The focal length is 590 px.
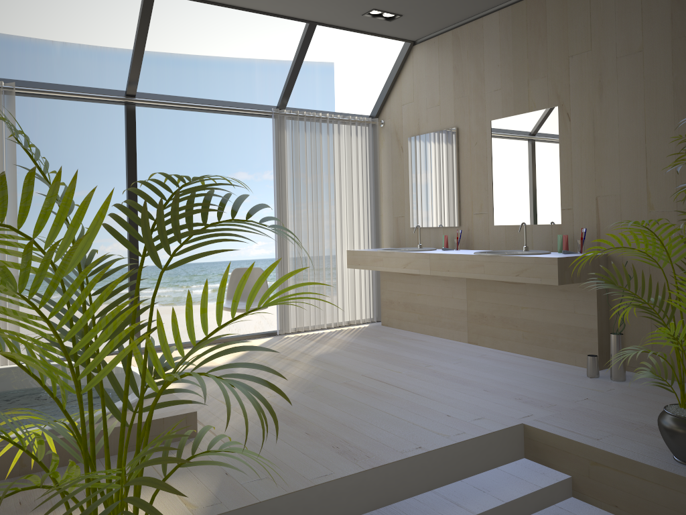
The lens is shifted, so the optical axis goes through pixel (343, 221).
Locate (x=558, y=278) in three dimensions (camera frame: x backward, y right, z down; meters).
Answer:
(-3.74, 1.36, 0.36)

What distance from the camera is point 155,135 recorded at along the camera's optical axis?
1492cm

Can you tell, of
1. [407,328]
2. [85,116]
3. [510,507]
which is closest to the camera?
[510,507]

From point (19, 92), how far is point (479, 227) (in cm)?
375

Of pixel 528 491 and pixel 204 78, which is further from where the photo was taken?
pixel 204 78

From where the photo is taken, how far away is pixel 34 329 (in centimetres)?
108

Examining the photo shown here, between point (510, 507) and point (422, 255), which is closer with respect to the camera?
point (510, 507)

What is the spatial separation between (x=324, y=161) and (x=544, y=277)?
261 cm

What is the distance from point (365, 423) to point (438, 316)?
2372 mm

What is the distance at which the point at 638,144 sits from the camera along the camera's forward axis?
3838 mm

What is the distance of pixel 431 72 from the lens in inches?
216

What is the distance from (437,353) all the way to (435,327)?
68 cm

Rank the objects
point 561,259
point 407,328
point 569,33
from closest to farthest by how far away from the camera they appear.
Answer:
point 561,259
point 569,33
point 407,328

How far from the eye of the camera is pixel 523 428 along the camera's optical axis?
2.95 m

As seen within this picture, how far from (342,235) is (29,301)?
490 centimetres

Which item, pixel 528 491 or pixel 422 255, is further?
pixel 422 255

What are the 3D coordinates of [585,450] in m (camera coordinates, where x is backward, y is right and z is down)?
(-2.66, 1.09, 1.03)

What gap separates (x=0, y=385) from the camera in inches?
147

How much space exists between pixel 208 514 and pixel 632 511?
1.74 meters

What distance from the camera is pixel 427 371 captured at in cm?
406

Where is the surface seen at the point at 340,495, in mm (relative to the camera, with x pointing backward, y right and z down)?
(-2358, -9, 1086)

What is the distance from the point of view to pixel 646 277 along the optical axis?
380 centimetres

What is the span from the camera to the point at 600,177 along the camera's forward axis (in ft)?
13.3
